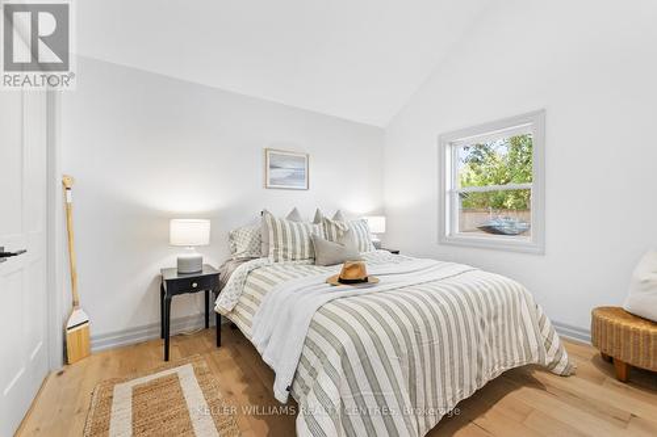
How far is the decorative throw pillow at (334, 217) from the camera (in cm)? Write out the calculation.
Opposite edges: (313, 219), (344, 219)
True size ≈ 35.6 cm
Size in pixels = 344 - 313 = 31 px
Focal length ≈ 290 px
Distance from the camera = focal length × true size / size in pixels = 290 × 35.6 / 31 = 333.0 cm
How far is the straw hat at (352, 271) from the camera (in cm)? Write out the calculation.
Opposite edges: (326, 281), (378, 279)
True size ≈ 31.7 cm
Size in pixels = √((378 - 326)² + (281 - 279)²) = 52 px
Distance from the camera = focal length × true size / size in pixels = 290 × 31.7 / 52 = 176.8 cm
